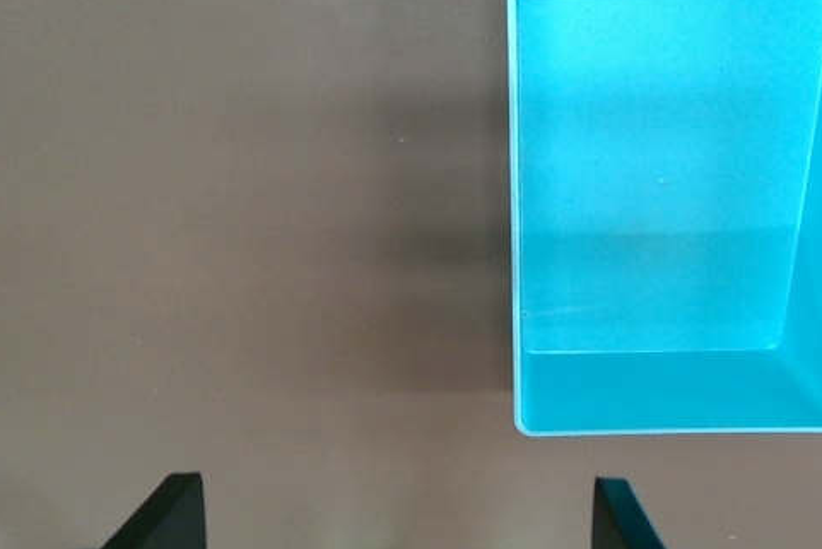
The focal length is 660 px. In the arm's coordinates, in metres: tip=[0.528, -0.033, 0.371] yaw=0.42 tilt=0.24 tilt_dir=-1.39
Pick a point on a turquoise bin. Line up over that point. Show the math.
Turquoise bin: at (715, 106)
Where the gripper would land: (456, 164)
Gap right in the picture ~ 0.192 m
Gap up in the picture ~ 0.045 m
Picture right, in the arm's axes = (cos(yaw), sin(yaw)) = (cos(0.42), sin(0.42)) = (0.913, 0.408)
Picture up, in the arm's axes = (-sin(yaw), cos(yaw)) = (-0.408, 0.913)
Move = gap right * picture right + gap up * picture up = 0.192 * (0.913, 0.408) + 0.045 * (-0.408, 0.913) = (0.157, 0.119) m
Goal = tip + move = (0.528, -0.033) + (0.157, 0.119) = (0.685, 0.086) m
Length of the move = sqrt(0.157**2 + 0.119**2) = 0.197 m
Lined up before the move (within 0.02 m)? 0.197 >= 0.02, so no
